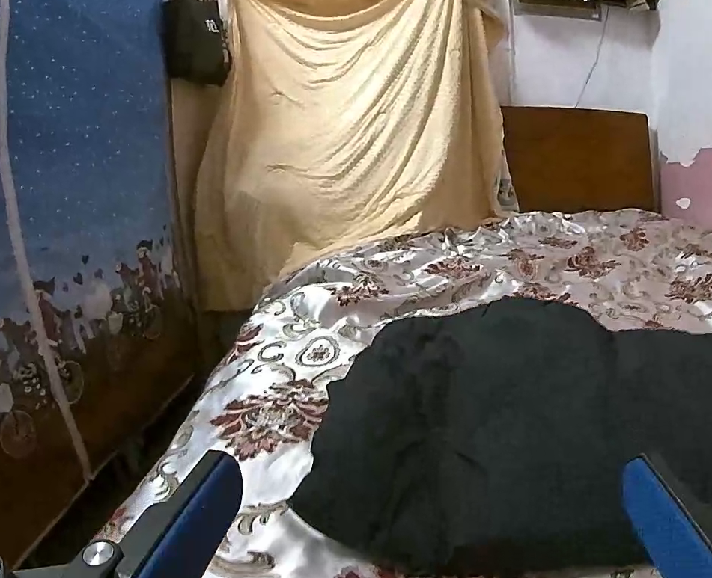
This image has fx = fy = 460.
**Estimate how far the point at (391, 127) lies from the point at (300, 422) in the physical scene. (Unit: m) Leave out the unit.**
1.407

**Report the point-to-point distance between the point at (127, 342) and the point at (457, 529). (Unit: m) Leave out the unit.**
1.027

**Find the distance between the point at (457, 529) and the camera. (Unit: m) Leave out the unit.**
0.282

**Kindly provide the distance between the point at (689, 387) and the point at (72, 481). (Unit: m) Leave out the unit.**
1.095

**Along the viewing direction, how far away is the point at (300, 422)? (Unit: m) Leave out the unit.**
0.470

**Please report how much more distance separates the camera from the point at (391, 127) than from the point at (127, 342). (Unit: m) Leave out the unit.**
0.579

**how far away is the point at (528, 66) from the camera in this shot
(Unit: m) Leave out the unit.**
1.859

